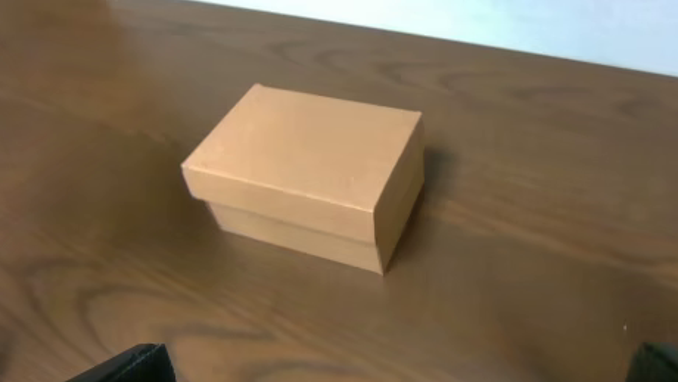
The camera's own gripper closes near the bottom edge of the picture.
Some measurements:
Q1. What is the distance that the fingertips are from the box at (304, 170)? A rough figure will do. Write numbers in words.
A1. Thirty-five centimetres

